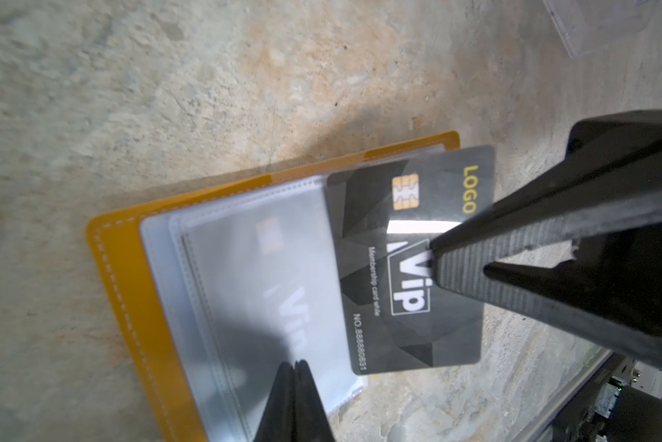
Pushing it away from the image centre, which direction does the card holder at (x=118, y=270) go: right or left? left
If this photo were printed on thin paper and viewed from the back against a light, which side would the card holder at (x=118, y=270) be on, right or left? right
